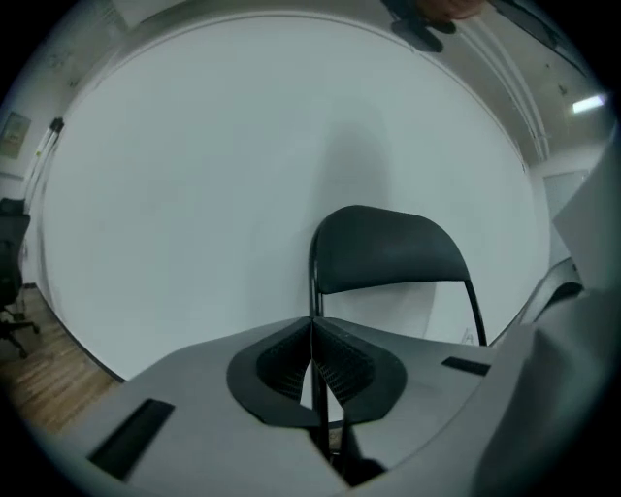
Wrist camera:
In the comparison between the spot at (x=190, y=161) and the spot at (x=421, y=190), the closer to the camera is the spot at (x=190, y=161).
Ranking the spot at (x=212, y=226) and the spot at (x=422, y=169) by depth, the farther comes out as the spot at (x=422, y=169).
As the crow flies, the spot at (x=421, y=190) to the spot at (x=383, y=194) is 16 cm.
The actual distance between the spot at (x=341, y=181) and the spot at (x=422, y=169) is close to 31 cm.
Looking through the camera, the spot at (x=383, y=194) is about 35 cm away.
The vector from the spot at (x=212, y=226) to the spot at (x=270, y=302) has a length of 21 cm.
